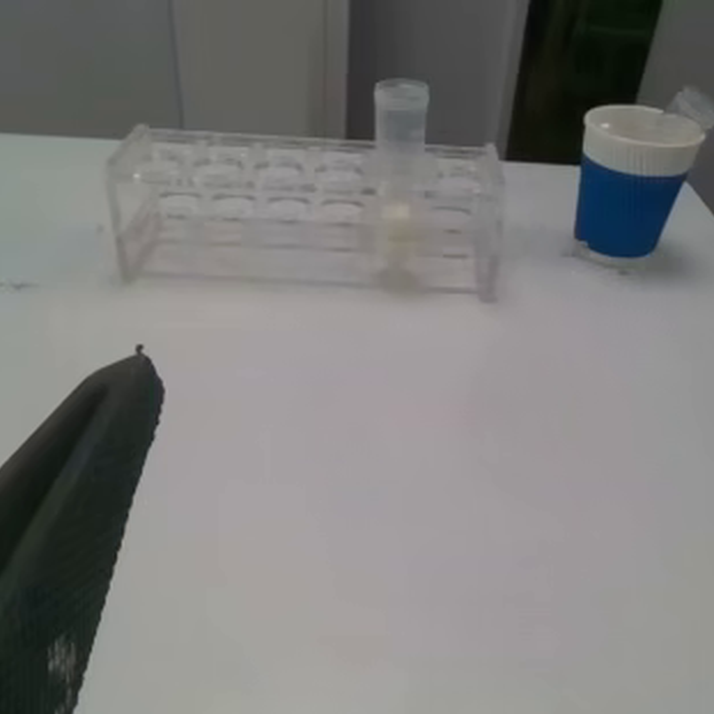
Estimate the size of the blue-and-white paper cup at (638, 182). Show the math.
Real size ≈ 10.2 cm
Endpoints: (633, 257), (645, 106)
Size in the image = √((645 - 633)² + (257 - 106)²) = 151 px
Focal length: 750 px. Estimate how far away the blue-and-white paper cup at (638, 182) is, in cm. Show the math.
Distance from the camera = focal length · real size / size in the image = 750 · 10.2 / 151 = 50.7 cm
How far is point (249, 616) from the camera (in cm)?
29.2
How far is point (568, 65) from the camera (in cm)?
256.8
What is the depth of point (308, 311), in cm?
45.8
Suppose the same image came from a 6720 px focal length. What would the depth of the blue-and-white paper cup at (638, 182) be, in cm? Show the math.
Distance from the camera = focal length · real size / size in the image = 6720 · 10.2 / 151 = 453.9 cm
